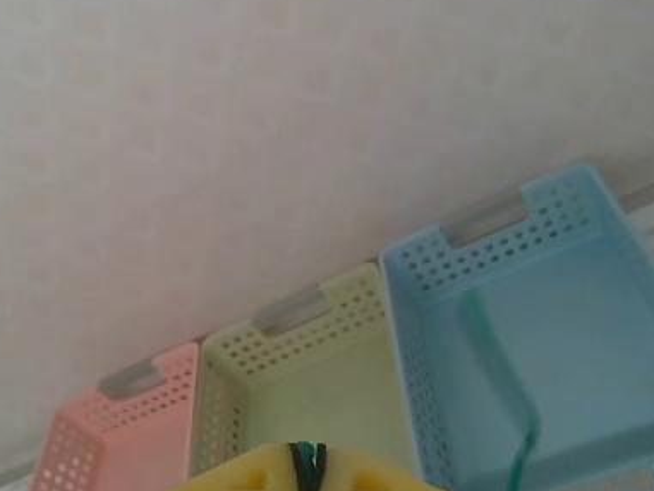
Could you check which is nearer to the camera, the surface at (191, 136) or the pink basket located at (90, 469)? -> That would be the surface at (191, 136).
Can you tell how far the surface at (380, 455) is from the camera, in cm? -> I'd estimate 60.6 cm.
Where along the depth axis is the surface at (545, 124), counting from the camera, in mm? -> I'd estimate 626 mm.
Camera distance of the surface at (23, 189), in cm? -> 61.3 cm.
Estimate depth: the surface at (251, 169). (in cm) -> Somewhere near 62.3 cm.
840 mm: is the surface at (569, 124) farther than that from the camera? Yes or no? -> No
